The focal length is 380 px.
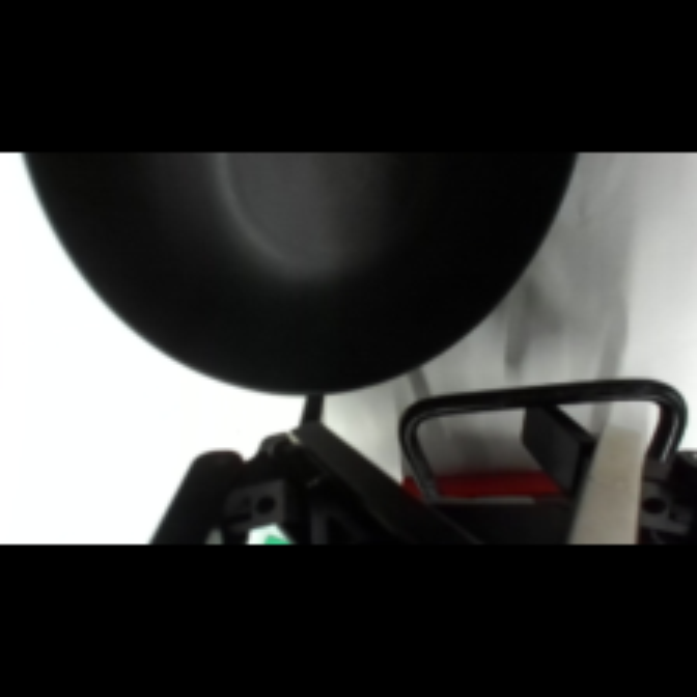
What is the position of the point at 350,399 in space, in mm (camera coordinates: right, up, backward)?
(0, -25, -204)

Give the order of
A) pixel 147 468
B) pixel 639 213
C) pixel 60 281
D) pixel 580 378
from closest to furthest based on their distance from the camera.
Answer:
pixel 639 213 → pixel 580 378 → pixel 60 281 → pixel 147 468

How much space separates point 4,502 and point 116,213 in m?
0.250

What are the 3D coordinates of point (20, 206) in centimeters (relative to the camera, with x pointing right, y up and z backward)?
(-17.7, 7.9, -20.2)

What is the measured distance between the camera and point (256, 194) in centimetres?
18.0

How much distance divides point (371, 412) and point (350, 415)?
0.48 inches

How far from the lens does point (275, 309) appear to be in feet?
0.592

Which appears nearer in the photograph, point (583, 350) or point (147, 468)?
point (583, 350)

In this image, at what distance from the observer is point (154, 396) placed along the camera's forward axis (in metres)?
0.225

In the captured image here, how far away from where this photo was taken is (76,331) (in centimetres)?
21.9

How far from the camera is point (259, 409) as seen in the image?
8.52 inches

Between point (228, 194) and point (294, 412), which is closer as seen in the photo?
point (228, 194)

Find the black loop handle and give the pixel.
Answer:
(546, 393)

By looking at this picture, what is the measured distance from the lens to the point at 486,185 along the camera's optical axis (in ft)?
0.502

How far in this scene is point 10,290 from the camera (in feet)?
0.715

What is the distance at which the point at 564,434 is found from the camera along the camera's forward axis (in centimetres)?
12.0

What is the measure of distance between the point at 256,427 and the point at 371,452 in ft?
0.224

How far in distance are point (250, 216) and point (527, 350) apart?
5.89 inches
